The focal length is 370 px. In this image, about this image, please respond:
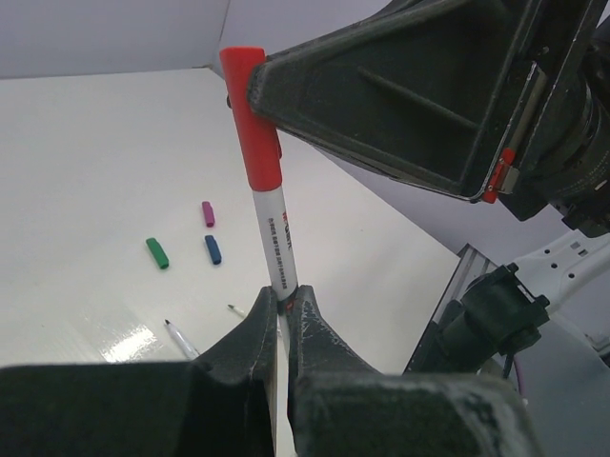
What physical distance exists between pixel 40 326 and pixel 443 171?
36.6 cm

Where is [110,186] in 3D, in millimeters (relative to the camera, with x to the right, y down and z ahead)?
(-262, -60, 484)

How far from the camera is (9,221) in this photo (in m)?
0.39

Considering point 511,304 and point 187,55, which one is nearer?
point 511,304

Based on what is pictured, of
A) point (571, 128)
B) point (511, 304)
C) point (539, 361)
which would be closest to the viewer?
point (571, 128)

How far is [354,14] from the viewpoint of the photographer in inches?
27.59

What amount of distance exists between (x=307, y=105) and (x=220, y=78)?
2.781ft

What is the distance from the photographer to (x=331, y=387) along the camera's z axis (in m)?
0.04

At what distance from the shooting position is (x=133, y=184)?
19.77 inches

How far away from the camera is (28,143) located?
0.48m

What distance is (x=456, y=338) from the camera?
475 millimetres

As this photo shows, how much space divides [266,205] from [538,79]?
0.10 m

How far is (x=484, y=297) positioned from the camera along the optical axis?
0.43 m

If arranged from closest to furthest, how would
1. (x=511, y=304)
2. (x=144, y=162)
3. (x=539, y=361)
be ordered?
(x=511, y=304), (x=144, y=162), (x=539, y=361)

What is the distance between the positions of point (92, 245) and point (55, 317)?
9.5 centimetres

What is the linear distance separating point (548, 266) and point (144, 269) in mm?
449

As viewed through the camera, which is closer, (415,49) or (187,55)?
(415,49)

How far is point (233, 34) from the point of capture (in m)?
0.86

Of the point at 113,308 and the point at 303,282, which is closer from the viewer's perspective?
the point at 113,308

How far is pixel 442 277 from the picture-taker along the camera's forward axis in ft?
2.12

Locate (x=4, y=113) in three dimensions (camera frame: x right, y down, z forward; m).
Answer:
(-0.416, -0.161, 0.500)

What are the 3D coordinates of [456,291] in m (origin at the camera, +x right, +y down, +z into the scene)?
(0.247, 0.102, 0.624)

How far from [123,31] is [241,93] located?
2.466ft
